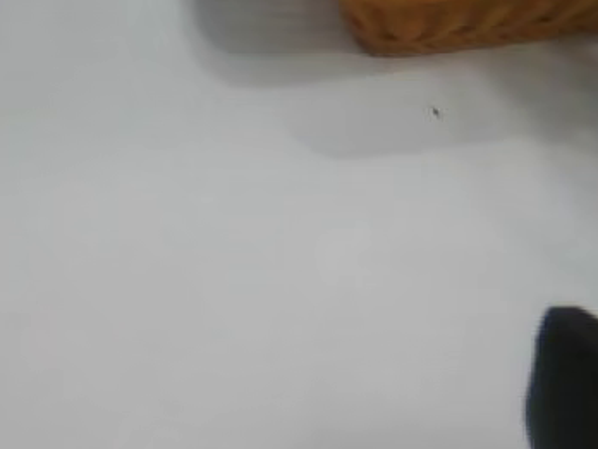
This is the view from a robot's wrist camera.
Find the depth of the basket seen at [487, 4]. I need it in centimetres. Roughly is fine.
39
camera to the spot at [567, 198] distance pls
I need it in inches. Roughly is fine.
16
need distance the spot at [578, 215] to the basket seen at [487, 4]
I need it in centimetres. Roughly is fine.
10
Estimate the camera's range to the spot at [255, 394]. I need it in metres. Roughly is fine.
0.35
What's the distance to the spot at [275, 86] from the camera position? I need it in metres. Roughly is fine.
0.43
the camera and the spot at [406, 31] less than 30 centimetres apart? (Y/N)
N
